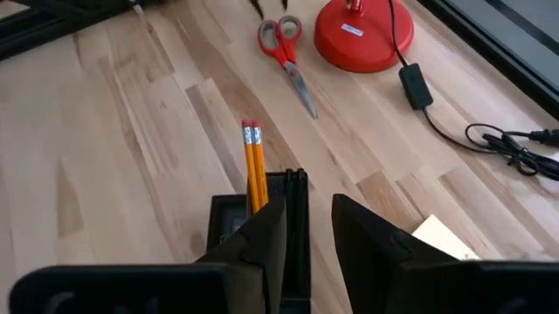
### L/R offset to the white printed label at 346,27 from the tips, in cm?
8.0 centimeters to the right

### Please report the left/right offset of the pencil at 247,130 from the gripper. Report lengths in cm.
4.2 centimeters to the left

### Give the lateral move that would center the gripper on the red-handled scissors. Report lengths in cm.
2.3 centimeters to the left

### How much approach distance remains between the fingertips and the pencil at 247,130, in cm?
13.0 centimeters

### how far in front of the tool tip is the red-handled scissors, along the approach
Report lengths in cm.
39.2 centimeters

